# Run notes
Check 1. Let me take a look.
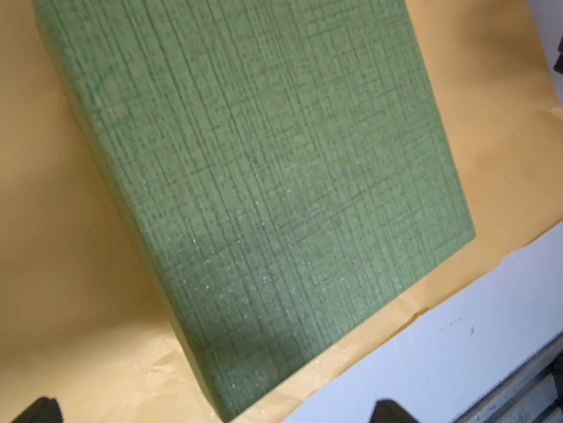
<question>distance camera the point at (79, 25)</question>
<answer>0.085m</answer>
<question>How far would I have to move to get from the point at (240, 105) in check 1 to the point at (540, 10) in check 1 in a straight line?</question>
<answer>0.347m</answer>
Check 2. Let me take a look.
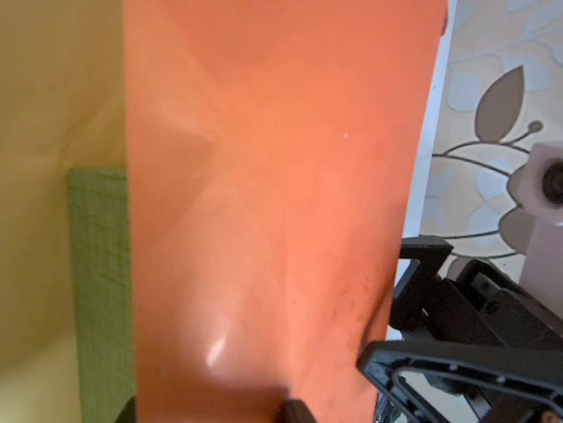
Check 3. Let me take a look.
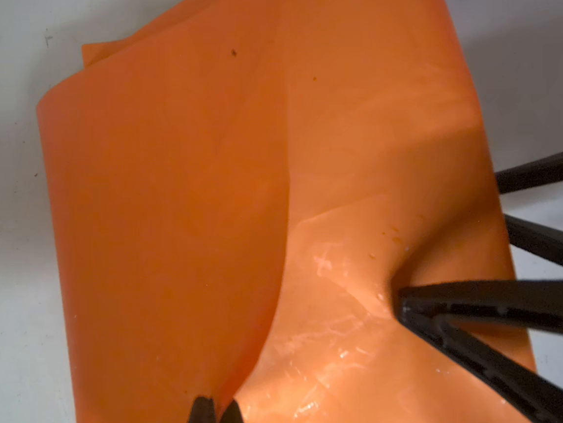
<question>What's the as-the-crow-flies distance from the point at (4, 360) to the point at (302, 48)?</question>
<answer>0.223m</answer>
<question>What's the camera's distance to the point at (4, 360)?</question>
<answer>0.164m</answer>
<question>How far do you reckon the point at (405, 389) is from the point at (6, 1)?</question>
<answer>0.273m</answer>
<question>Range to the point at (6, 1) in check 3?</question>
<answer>0.169m</answer>
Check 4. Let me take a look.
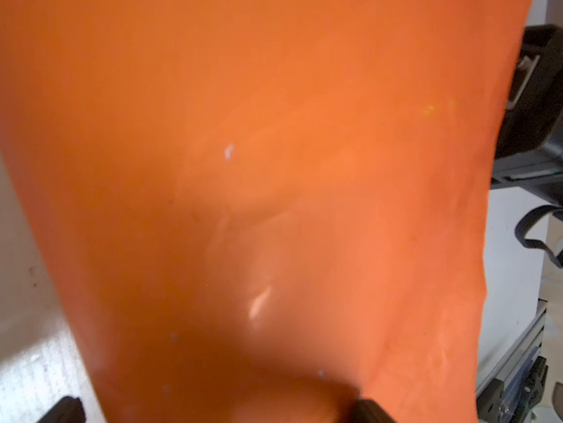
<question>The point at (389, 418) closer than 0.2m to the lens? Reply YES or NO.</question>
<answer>YES</answer>
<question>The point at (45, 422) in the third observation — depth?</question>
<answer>0.169m</answer>
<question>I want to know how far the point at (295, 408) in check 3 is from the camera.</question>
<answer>0.124m</answer>
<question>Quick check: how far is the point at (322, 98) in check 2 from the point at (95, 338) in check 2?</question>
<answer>0.098m</answer>
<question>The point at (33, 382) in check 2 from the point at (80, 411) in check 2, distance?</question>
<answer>0.025m</answer>
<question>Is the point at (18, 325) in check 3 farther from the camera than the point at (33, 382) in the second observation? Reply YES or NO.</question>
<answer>YES</answer>
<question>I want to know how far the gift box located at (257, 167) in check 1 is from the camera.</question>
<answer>0.109m</answer>
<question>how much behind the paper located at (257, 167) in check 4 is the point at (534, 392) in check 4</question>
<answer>0.519m</answer>
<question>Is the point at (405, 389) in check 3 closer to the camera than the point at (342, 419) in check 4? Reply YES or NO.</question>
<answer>NO</answer>
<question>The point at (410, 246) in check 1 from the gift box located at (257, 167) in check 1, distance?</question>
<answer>0.070m</answer>
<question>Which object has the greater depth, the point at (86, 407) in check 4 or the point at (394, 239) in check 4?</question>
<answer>The point at (86, 407) in check 4</answer>
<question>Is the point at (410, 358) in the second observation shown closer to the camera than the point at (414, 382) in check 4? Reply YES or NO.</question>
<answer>NO</answer>
